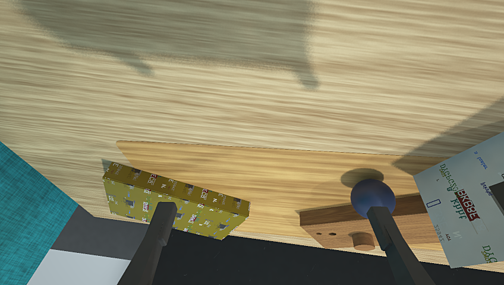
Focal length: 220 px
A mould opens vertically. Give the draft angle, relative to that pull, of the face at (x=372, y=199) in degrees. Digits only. 28
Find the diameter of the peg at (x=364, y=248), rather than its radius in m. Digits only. 0.025
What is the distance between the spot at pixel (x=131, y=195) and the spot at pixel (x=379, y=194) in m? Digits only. 0.279
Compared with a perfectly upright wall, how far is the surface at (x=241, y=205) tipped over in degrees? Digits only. 0
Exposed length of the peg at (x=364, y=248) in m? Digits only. 0.015
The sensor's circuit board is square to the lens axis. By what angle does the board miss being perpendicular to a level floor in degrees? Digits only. 40
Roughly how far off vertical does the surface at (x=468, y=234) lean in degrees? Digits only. 0
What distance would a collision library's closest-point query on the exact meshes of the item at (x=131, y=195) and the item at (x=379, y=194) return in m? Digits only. 0.127
